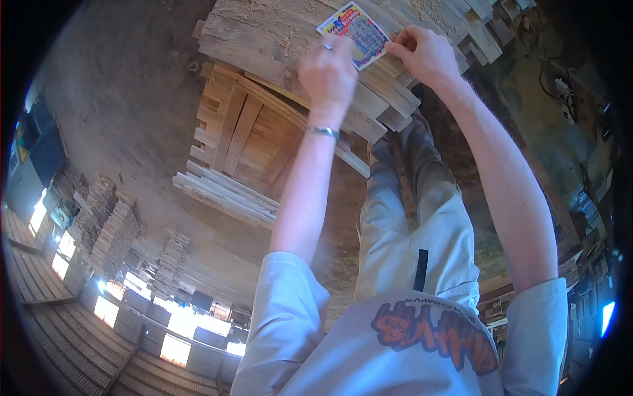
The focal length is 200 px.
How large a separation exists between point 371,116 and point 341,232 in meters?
1.36

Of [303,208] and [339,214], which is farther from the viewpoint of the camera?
[339,214]

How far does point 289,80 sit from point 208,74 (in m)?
0.29

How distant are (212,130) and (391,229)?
620mm

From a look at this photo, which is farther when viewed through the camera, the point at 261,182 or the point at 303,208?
the point at 261,182

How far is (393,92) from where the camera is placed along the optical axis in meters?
0.30

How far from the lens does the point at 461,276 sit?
344 millimetres

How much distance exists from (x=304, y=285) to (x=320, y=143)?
0.20m

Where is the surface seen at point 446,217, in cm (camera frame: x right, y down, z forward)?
(32.1, 2.5, 42.5)

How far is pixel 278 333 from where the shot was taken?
19.3 cm

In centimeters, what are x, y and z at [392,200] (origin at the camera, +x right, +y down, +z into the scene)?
(24.9, -2.2, 63.0)

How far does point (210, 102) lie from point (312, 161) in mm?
436

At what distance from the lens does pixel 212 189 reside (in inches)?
24.76

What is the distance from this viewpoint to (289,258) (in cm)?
26.6

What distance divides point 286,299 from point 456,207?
46.0cm

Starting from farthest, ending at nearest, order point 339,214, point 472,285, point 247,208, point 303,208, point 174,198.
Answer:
point 174,198, point 339,214, point 247,208, point 472,285, point 303,208

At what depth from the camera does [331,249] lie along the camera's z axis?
6.221ft

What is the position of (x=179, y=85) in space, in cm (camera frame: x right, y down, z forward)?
(-82.0, -72.9, 83.8)

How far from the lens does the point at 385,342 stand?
0.16m

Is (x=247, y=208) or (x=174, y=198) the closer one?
(x=247, y=208)

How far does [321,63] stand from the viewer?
0.735 feet

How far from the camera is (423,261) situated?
399 millimetres

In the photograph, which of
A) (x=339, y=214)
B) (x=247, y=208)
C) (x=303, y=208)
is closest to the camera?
(x=303, y=208)
